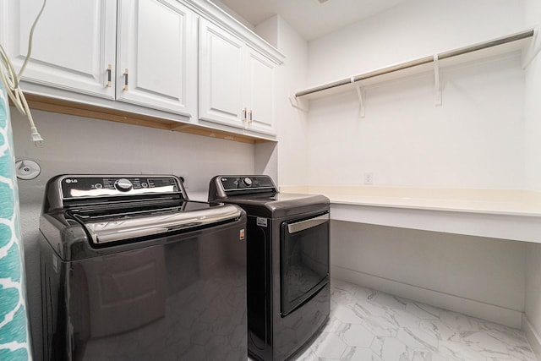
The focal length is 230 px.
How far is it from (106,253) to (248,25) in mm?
2479

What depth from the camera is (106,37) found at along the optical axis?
110cm

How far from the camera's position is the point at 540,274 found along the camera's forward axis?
1395mm

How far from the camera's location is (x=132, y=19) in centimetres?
119

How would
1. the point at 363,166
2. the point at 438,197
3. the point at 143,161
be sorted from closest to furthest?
1. the point at 143,161
2. the point at 438,197
3. the point at 363,166

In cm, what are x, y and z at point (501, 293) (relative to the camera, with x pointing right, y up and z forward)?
(175, -86, 174)

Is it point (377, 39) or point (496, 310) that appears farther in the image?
point (377, 39)

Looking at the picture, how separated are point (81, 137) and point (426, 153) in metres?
2.51

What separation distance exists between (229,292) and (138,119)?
1.18 metres

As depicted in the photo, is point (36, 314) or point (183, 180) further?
point (183, 180)

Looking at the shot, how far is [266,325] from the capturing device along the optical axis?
1.29 m

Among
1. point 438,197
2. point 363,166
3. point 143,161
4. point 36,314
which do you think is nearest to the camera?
point 36,314

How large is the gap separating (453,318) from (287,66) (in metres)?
2.66

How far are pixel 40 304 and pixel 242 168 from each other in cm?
159

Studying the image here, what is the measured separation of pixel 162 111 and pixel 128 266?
918 millimetres

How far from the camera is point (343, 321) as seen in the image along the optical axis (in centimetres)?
177

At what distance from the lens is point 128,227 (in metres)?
0.74

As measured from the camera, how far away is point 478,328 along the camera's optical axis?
1.68 metres

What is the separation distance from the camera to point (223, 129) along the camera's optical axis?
169cm

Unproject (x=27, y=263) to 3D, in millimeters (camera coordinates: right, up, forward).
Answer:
(-1169, -398, 1104)

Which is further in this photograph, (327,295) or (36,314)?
(327,295)

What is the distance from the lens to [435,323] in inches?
68.6

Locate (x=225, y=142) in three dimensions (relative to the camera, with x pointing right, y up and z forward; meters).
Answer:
(-0.41, 0.34, 2.08)
